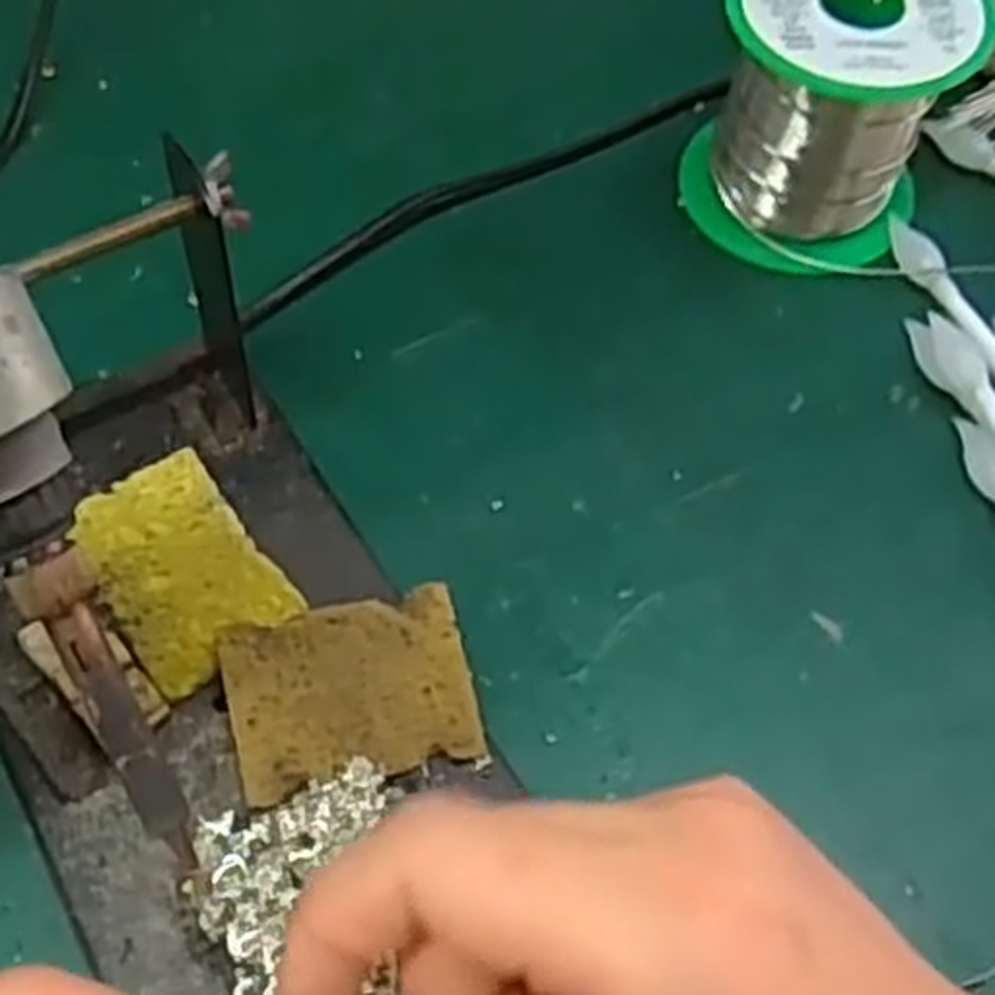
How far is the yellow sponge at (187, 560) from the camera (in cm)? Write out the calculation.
Edge pixels: (84, 499), (212, 679)
Real span ~ 5.5 cm
Span in pixels = sqrt((212 - 84)**2 + (679 - 499)**2) = 221 px
Focal length ~ 1300 px
Depth = focal length * real span / span in pixels = 1300 * 5.5 / 221 = 32.4 cm
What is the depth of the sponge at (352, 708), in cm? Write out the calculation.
Edge pixels: (229, 722), (471, 668)
Real span ~ 5.7 cm
Span in pixels = sqrt((471 - 229)**2 + (722 - 668)**2) = 248 px
Depth = focal length * real span / span in pixels = 1300 * 5.7 / 248 = 29.9 cm
